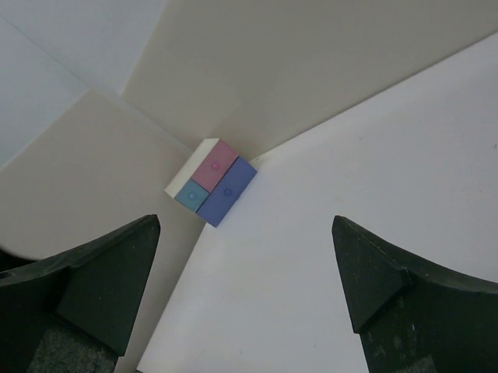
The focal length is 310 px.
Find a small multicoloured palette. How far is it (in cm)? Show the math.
Position in the image: (215, 175)
Endpoints: (190, 209), (233, 151)
Size in the image = √((233 - 190)² + (209 - 151)²) = 72 px
Real size ≈ 22.3 cm
Distance = focal length · real size / size in the image = 310 · 22.3 / 72 = 96.0 cm
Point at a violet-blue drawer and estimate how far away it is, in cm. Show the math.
Position in the image: (230, 186)
Endpoints: (206, 220), (248, 163)
Size in the image = √((248 - 206)² + (220 - 163)²) = 71 px
Real size ≈ 22.1 cm
Distance = focal length · real size / size in the image = 310 · 22.1 / 71 = 96.5 cm
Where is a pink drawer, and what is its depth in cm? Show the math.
Position in the image: (222, 155)
Endpoints: (200, 185), (229, 147)
Size in the image = √((229 - 200)² + (185 - 147)²) = 48 px
Real size ≈ 14.8 cm
Distance = focal length · real size / size in the image = 310 · 14.8 / 48 = 95.6 cm
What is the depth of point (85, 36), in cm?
90.8
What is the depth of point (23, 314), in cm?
6.7
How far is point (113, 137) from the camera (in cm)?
97.5
